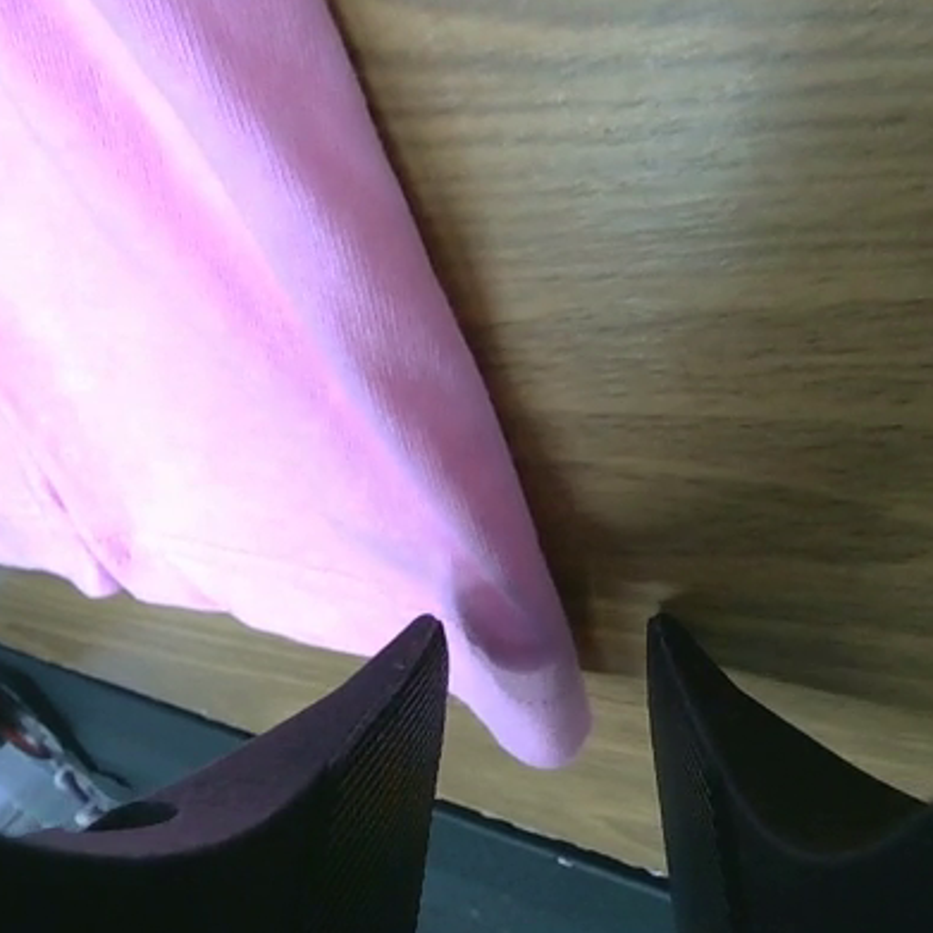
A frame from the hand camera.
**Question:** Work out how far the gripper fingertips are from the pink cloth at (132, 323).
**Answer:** It measures 0.086 m.

